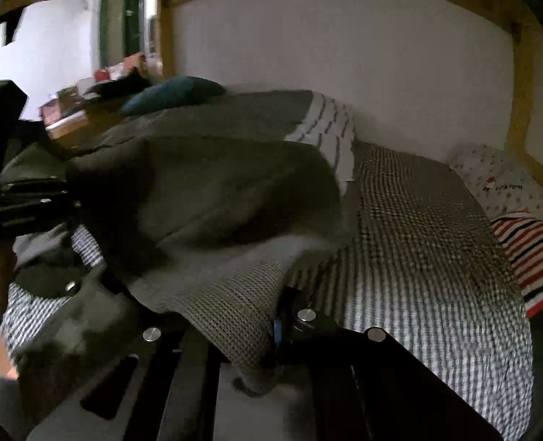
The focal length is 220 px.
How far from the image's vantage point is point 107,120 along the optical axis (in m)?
0.749

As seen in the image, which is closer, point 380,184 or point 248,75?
point 380,184

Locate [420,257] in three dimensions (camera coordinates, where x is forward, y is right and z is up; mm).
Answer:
(361, 288, -71)

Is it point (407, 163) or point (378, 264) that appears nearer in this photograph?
point (378, 264)

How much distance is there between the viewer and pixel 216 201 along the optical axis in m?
0.160

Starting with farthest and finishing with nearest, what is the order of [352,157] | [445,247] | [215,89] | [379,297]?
[215,89], [352,157], [445,247], [379,297]

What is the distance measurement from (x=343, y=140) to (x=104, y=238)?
64.9cm

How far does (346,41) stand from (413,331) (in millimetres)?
1059

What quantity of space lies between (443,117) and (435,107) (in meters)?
0.061

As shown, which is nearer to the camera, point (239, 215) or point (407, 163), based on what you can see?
point (239, 215)

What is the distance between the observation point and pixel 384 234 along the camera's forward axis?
16.58 inches

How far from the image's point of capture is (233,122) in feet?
2.227

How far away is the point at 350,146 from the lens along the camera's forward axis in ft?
1.973

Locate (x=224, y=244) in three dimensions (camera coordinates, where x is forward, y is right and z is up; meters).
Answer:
(0.157, -0.033, -0.017)

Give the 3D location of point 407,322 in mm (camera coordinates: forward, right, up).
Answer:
(257, 198, -148)

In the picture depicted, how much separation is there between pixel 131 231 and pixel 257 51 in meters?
1.104

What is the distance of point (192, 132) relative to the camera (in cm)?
62.2

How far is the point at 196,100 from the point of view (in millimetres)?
807

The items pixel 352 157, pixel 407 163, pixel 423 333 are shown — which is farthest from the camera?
pixel 407 163

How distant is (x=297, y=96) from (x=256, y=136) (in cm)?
39.2

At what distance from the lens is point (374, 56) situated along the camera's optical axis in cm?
70.7

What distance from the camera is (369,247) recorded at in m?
0.394

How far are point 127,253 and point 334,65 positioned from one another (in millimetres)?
1049
